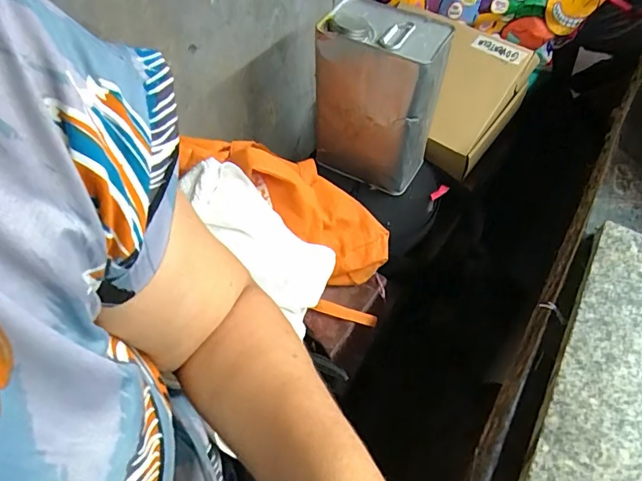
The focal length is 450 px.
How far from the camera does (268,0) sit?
0.614 m

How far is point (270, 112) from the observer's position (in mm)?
727

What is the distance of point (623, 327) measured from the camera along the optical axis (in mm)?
315

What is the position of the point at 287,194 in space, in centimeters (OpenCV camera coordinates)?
(-3.9, -5.4, 52.9)

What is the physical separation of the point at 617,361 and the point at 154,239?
307mm

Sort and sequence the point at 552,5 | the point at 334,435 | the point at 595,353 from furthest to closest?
1. the point at 552,5
2. the point at 595,353
3. the point at 334,435

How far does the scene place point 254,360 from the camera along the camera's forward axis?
0.280m

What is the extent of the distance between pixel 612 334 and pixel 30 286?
35.1 cm

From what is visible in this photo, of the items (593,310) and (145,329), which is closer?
(145,329)

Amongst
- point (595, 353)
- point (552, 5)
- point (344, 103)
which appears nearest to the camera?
point (595, 353)

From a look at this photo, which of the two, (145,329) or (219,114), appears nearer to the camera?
(145,329)

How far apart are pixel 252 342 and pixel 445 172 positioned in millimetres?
532

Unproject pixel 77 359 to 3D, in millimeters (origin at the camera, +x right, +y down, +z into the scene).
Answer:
(-97, 47, 185)

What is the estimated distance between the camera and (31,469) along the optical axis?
7.43 inches

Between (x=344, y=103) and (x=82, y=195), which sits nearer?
(x=82, y=195)

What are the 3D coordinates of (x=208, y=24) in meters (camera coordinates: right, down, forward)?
(-0.140, -0.271, 0.558)

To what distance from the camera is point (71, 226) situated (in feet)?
0.587

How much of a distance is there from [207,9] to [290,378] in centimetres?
47.7

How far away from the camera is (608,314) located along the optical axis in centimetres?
32.1

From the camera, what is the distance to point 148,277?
0.224m

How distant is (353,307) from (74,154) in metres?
0.468

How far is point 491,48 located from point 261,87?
14.89 inches

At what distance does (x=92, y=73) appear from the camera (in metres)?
0.189
